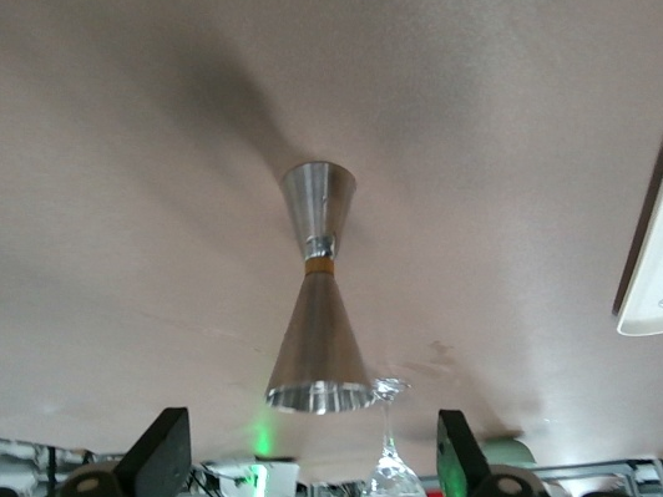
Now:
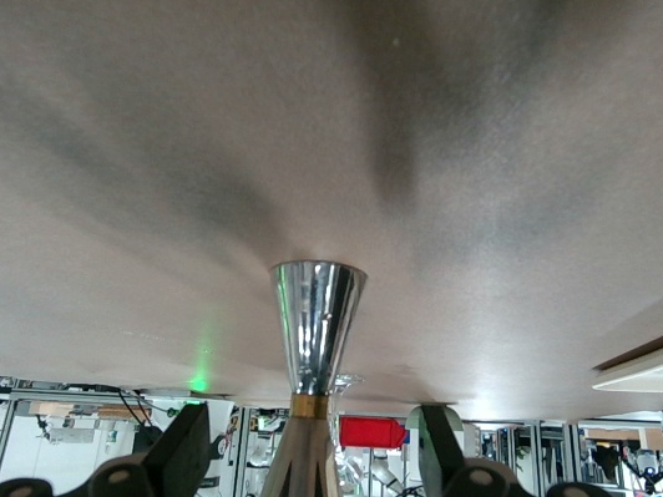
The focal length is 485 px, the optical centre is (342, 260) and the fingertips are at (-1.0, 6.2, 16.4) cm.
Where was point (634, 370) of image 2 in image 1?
[637, 295]
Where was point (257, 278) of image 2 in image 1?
[272, 200]
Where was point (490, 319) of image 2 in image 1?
[499, 236]
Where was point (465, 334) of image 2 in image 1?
[480, 265]
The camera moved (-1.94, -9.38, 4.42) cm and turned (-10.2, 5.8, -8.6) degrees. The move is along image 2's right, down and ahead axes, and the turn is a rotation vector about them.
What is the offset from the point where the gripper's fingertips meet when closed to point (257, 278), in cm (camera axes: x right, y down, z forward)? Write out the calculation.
In image 1: (272, 200)
Lens distortion: small
Without the rotation = (272, 200) rotated by (10.2, -5.8, 8.6) degrees = (234, 93)
Shift in y = 93 - 278 = -185 px
Pixels from centre = 93 - 260 = -167 px
Depth = (focal length * move down - pixels from centre * move ahead) / shift = (485 * (-9.38) - (-167) * 4.42) / (-185) = (-4549.3 - (-738.14)) / (-185) = -3811.16 / (-185) = 20.6 cm
Right of the camera = (x - centre x) * depth / focal length = (257 - 342) * 20.6 / 485 = -3.6 cm
Down from the camera = (y - centre y) * depth / focal length = (278 - 260) * 20.6 / 485 = 0.8 cm
From the fingertips = (right, down, depth) - fingertips = (-3.6, 0.8, 20.6) - (-1.0, 6.2, 16.4) = (-2.6, -5.4, 4.2) cm
Is that point where the fingertips would close? no
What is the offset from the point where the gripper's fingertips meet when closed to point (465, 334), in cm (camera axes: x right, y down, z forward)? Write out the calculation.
In image 1: (480, 265)
Lens distortion: small
Without the rotation = (480, 265) rotated by (10.2, -5.8, 8.6) degrees = (434, 196)
Shift in y = 196 - 334 = -138 px
Pixels from centre = 196 - 260 = -64 px
Depth = (focal length * move down - pixels from centre * move ahead) / shift = (485 * (-9.38) - (-64) * 4.42) / (-138) = (-4549.3 - (-282.88)) / (-138) = -4266.42 / (-138) = 30.9 cm
Right of the camera = (x - centre x) * depth / focal length = (465 - 342) * 30.9 / 485 = 7.8 cm
Down from the camera = (y - centre y) * depth / focal length = (334 - 260) * 30.9 / 485 = 4.7 cm
From the fingertips = (right, down, depth) - fingertips = (7.8, 4.7, 30.9) - (-1.0, 6.2, 16.4) = (8.8, -1.5, 14.5) cm
Is that point where the fingertips would close? no
